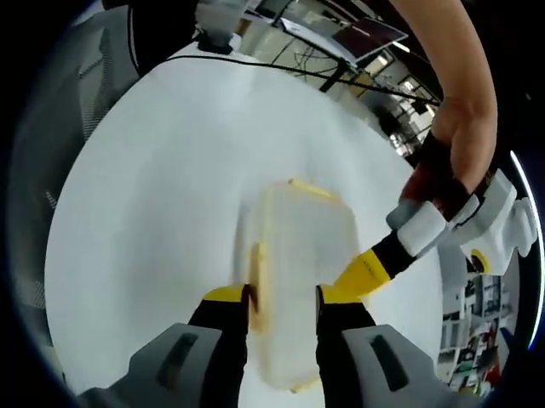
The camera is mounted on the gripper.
Operator: Say which is more distant from the camera: point (287, 176) or point (268, 108).
Robot: Point (268, 108)
Operator: Depth-wise, which is further back, point (416, 108) or point (240, 134)?
Robot: Point (416, 108)
Operator: distance from camera to point (276, 132)?
Robot: 28.8 cm
Operator: What's the distance between point (341, 179) and point (287, 176)?
Robot: 13.0 cm
Operator: Point (341, 179) is further than point (145, 257) by how much?
Robot: 19.9 cm
